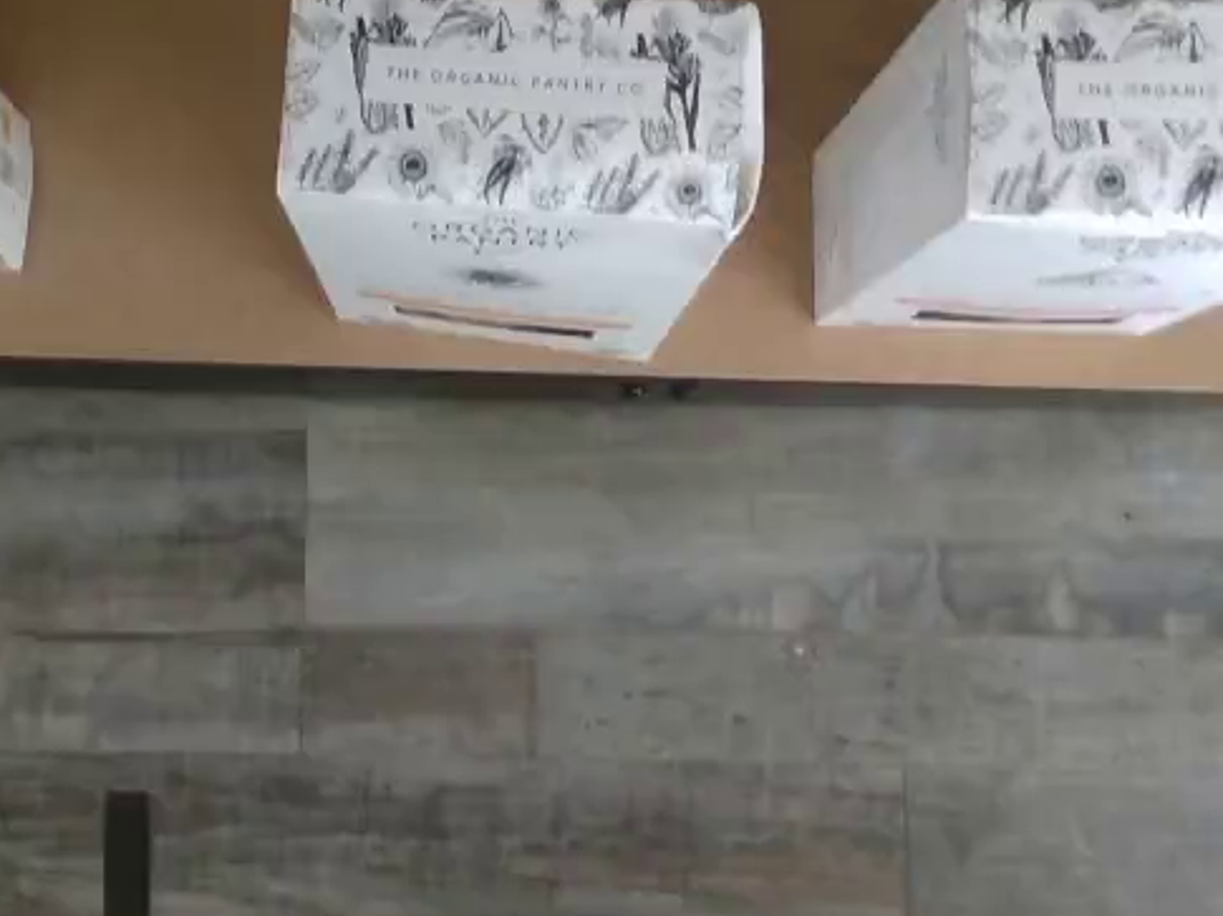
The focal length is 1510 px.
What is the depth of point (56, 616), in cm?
63.7
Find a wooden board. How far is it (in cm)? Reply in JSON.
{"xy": [132, 29], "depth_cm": 58.3}
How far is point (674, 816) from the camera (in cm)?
62.0
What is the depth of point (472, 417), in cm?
64.1
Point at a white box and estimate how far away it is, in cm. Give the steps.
Position in the image: (525, 162)
Opposite edges: (284, 132), (755, 189)
Apparent size = √((755 - 284)² + (189 - 132)²) = 474 px
Real size ≈ 12.1 cm
Depth = focal length · real size / apparent size = 1510 · 12.1 / 474 = 38.5 cm
